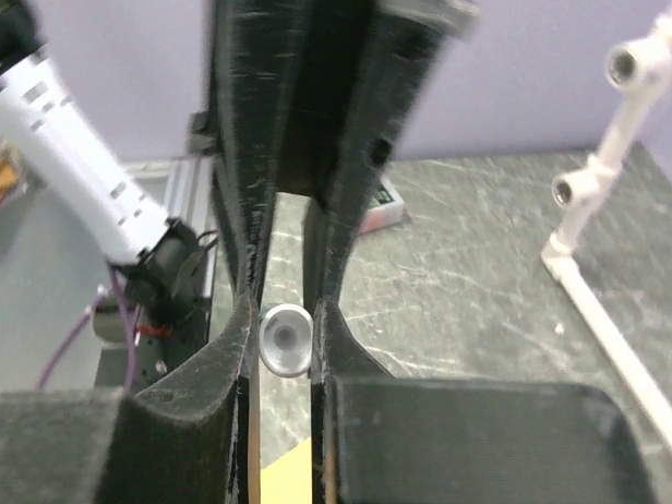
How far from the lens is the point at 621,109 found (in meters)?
0.468

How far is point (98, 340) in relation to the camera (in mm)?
572

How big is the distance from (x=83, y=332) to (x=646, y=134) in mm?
931

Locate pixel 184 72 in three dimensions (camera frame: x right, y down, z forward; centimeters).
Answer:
(-21.6, -25.6, 66.2)

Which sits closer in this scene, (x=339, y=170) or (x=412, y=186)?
(x=339, y=170)

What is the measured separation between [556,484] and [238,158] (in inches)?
4.91

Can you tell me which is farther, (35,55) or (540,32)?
(540,32)

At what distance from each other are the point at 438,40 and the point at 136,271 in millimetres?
425

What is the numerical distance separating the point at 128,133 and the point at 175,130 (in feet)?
0.245

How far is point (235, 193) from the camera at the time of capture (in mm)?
146

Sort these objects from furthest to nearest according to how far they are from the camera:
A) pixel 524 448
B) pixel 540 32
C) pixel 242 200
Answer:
pixel 540 32 > pixel 242 200 > pixel 524 448

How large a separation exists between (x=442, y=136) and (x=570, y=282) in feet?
1.027

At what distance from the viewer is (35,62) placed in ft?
1.198

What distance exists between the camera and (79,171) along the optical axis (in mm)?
404

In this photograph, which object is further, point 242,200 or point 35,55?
point 35,55

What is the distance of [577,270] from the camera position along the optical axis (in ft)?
2.040

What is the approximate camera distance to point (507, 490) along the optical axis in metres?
0.030

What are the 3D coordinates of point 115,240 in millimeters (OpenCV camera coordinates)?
(-216, -11, 451)

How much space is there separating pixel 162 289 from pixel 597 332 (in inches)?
19.96

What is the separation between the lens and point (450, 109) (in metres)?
0.750

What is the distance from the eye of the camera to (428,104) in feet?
2.424

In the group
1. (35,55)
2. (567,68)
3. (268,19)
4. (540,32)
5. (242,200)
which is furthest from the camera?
(567,68)

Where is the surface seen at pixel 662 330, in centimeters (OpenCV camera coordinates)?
(40.2, 9.6, 59.7)
